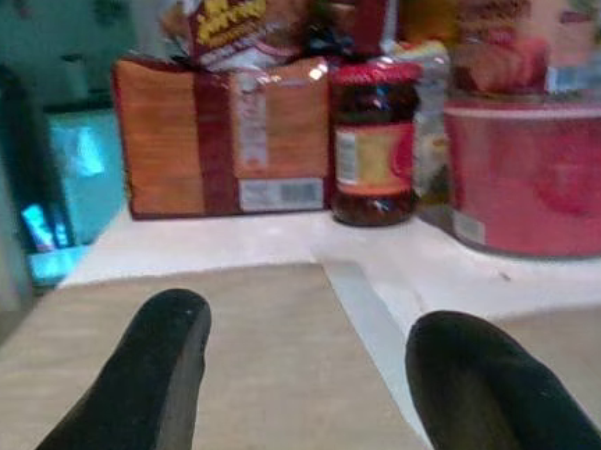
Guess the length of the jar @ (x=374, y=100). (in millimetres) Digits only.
110
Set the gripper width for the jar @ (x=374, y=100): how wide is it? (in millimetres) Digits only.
54
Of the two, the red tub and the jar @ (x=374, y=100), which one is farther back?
jar
